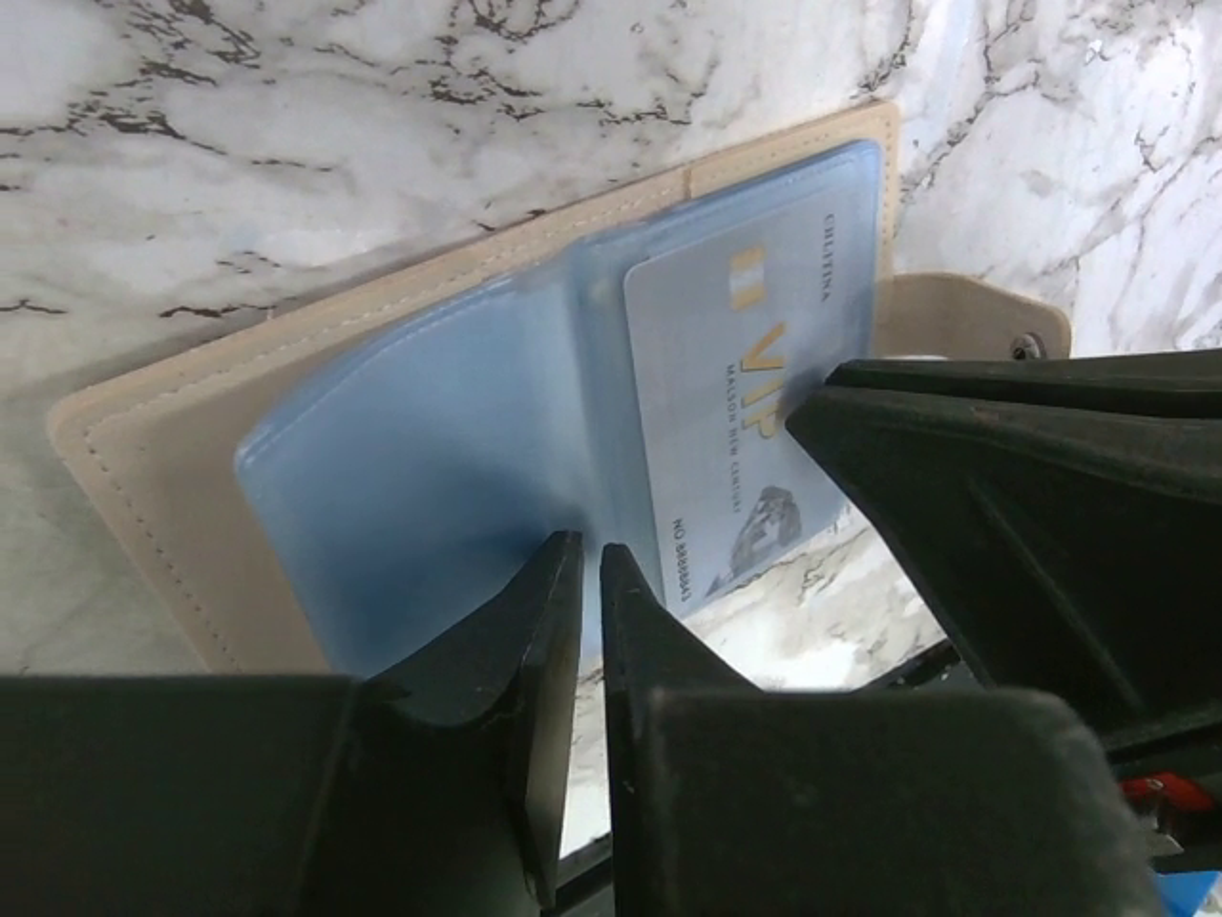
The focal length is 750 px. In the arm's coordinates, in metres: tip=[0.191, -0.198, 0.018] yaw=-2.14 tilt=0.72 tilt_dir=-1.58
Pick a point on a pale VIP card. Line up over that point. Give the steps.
Pale VIP card: at (736, 402)
Where the gripper would land: (562, 543)
Gap right in the image ≈ 0.037 m
Gap up in the image ≈ 0.025 m
Image right, in the arm's axes = (cos(yaw), sin(yaw)) = (cos(-2.14), sin(-2.14)) = (-0.539, -0.842)
Image up, in the arm's axes = (-sin(yaw), cos(yaw)) = (0.842, -0.539)
Move = gap right × image right + gap up × image up = 0.037 × (-0.539, -0.842) + 0.025 × (0.842, -0.539) = (0.001, -0.045) m
Goal = tip + move = (0.191, -0.198) + (0.001, -0.045) = (0.192, -0.243) m
Length of the move = √(0.001² + (-0.045)²) = 0.045 m
Lined up already (within 0.02 m)? 0.045 ≥ 0.02, so no
